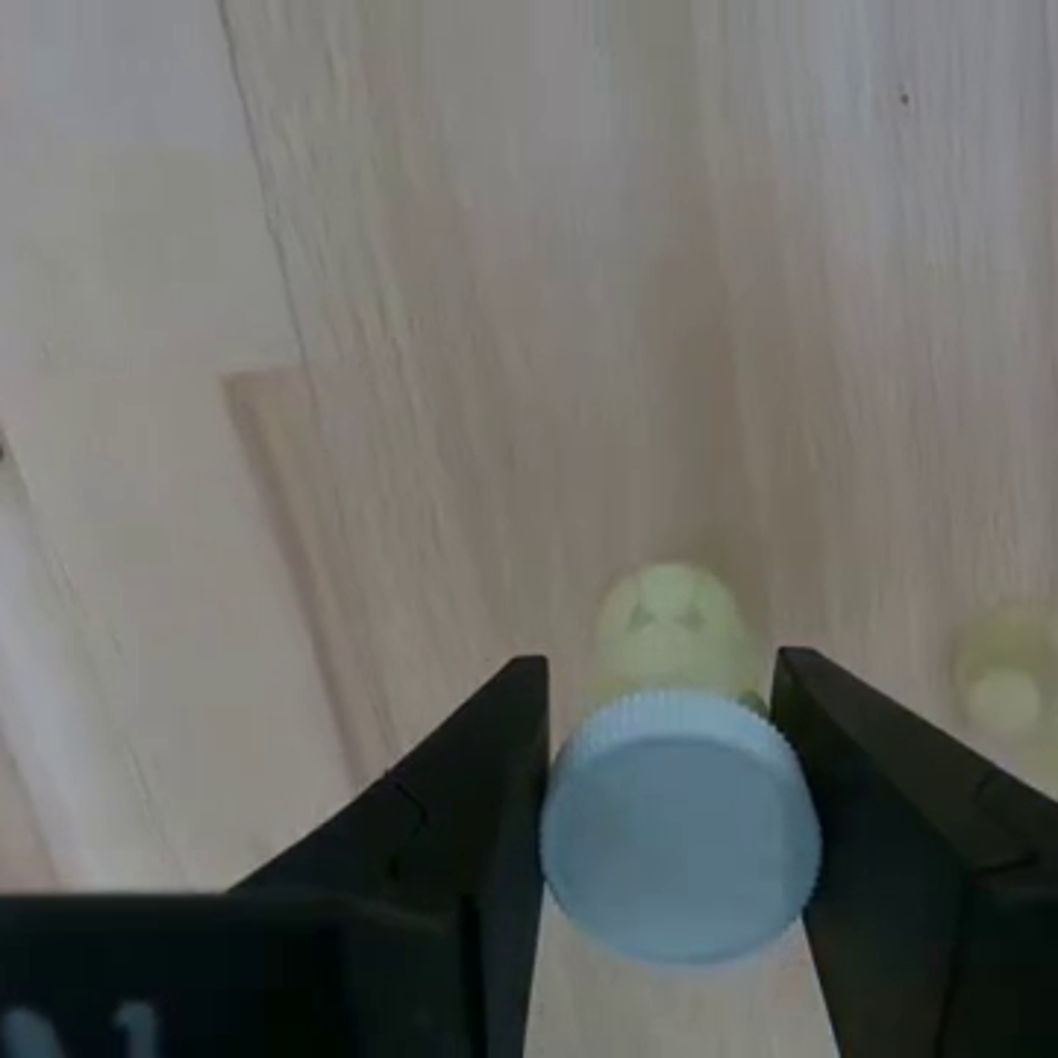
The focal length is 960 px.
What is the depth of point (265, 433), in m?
0.196
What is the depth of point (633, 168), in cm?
13.7
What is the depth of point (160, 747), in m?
0.215
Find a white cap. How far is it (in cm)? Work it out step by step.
Location: (680, 827)
Opposite edges: (680, 692), (680, 965)
Size in the image = 965 - 692 = 273 px
Real size ≈ 2.6 cm
Depth = focal length × real size / size in the image = 960 × 2.6 / 273 = 9.1 cm
